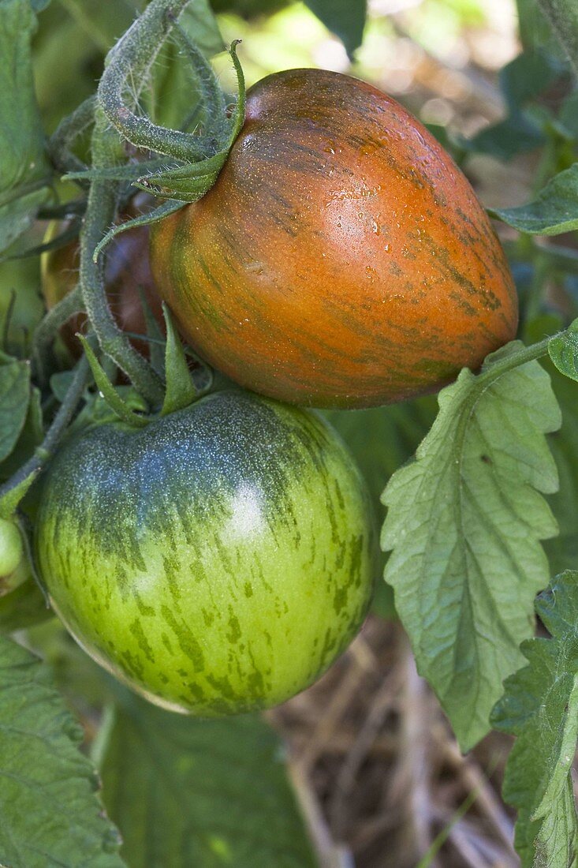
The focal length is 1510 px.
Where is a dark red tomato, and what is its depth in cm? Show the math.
Location: (336, 252)
Edges: (216, 184), (500, 346)
Size in the image = sqrt((500 - 216)^2 + (346 - 184)^2) = 327 px
True size ≈ 5.9 cm
Depth = focal length * true size / size in the image = 1510 * 5.9 / 327 = 27.2 cm
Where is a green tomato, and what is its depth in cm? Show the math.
Location: (209, 550)
Edges: (37, 537), (373, 566)
Size in the image = sqrt((373 - 37)^2 + (566 - 537)^2) = 337 px
True size ≈ 6.4 cm
Depth = focal length * true size / size in the image = 1510 * 6.4 / 337 = 28.7 cm
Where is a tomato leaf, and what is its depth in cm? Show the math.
Location: (475, 533)
Edges: (462, 745), (507, 346)
Size in the image = sqrt((507 - 462)^2 + (745 - 346)^2) = 402 px
True size ≈ 7.9 cm
Depth = focal length * true size / size in the image = 1510 * 7.9 / 402 = 29.7 cm
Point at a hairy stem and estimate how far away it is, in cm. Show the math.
Location: (95, 270)
Edges: (98, 109), (147, 400)
Size in the image = sqrt((147 - 98)^2 + (400 - 109)^2) = 295 px
True size ≈ 5.7 cm
Depth = focal length * true size / size in the image = 1510 * 5.7 / 295 = 29.2 cm
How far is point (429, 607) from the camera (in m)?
0.296
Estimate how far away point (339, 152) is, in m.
0.268
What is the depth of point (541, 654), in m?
0.274
